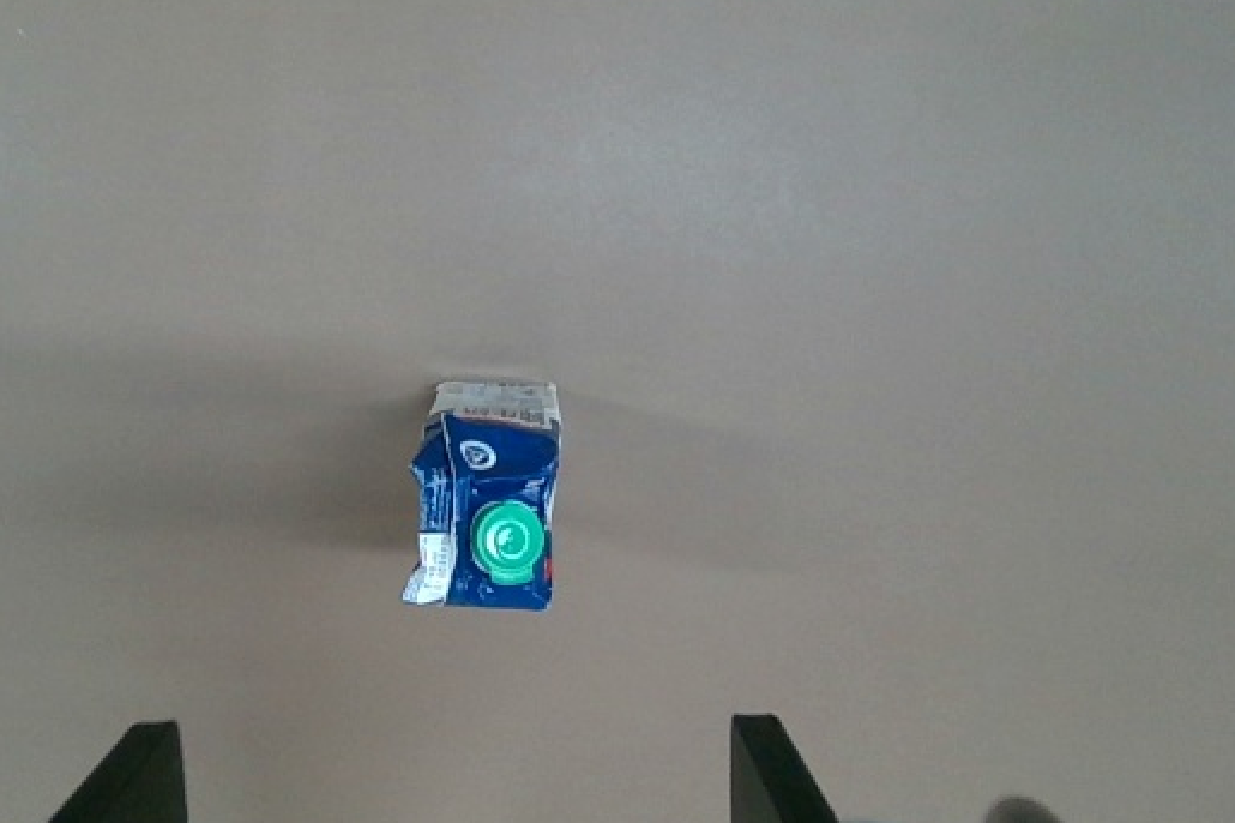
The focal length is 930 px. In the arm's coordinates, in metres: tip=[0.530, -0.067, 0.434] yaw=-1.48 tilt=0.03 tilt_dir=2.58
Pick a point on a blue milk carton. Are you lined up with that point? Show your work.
Blue milk carton: at (490, 457)
Going straight down, the gripper lands at: (501, 442)
Gap right in the image ~ -0.004 m
Gap up in the image ~ -0.005 m
Image right, in the arm's axes = (cos(yaw), sin(yaw)) = (cos(-1.48), sin(-1.48)) = (0.091, -0.996)
Image up, in the arm's axes = (-sin(yaw), cos(yaw)) = (0.996, 0.091)
Move = gap right * image right + gap up * image up = -0.004 * (0.091, -0.996) + (-0.005) * (0.996, 0.091) = (-0.005, 0.004) m
Target = tip + move = (0.530, -0.067) + (-0.005, 0.004) = (0.525, -0.063) m
Length of the move = sqrt((-0.005)**2 + 0.004**2) = 0.006 m
Lined up (within 0.02 m)? 0.006 < 0.02, so yes
